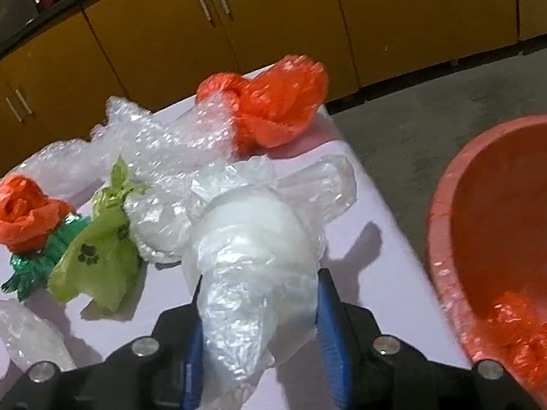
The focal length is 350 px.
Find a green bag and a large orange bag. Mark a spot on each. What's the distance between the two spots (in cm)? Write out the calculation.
Green bag: pixel (101, 264), depth ≈ 21.7 cm
Large orange bag: pixel (273, 106), depth ≈ 27.5 cm
Difference across the image ≈ 16.6 cm
Depth difference = 27.5 - 21.7 = 5.8 cm
Total distance = sqrt(difference across the image^2 + depth difference^2) = sqrt(16.6^2 + 5.8^2) = 17.6 cm
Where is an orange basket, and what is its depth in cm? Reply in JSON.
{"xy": [524, 227], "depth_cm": 28.5}
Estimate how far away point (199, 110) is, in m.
0.295
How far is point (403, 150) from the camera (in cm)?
100.7
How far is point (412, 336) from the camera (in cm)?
15.4
